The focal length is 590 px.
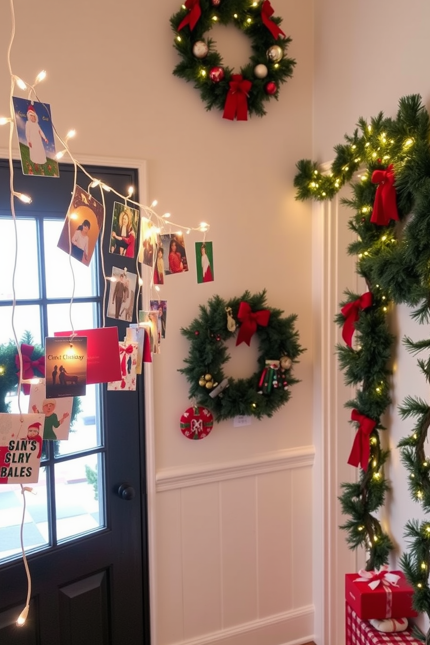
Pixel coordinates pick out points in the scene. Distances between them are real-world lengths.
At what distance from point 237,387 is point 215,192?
84cm

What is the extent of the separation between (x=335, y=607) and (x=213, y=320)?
5.00 ft

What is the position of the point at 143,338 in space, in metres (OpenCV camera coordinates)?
(-0.19, 0.04, 1.58)

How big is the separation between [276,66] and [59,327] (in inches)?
55.6

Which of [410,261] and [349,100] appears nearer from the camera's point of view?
[410,261]

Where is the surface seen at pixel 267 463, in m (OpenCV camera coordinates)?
(0.24, 0.65, 2.68)

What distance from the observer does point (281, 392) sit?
2582 mm

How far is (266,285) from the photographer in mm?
2634

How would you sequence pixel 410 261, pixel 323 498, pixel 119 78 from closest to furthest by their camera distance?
pixel 410 261 < pixel 119 78 < pixel 323 498

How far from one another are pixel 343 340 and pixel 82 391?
1.57m

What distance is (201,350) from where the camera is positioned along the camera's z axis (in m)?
2.44

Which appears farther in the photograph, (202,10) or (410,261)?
(202,10)

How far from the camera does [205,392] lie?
2.45m

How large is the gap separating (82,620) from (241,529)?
0.77m

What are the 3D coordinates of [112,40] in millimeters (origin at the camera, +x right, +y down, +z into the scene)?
(-390, -1075, 2262)

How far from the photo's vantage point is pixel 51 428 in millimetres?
1296

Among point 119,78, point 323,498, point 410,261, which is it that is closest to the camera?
point 410,261

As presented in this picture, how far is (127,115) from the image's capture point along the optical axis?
2310mm

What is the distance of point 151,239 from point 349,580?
1524mm

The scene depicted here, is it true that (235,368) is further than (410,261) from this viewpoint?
Yes

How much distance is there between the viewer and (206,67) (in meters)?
2.38

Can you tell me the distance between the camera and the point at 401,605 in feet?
6.81

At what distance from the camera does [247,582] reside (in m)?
2.68
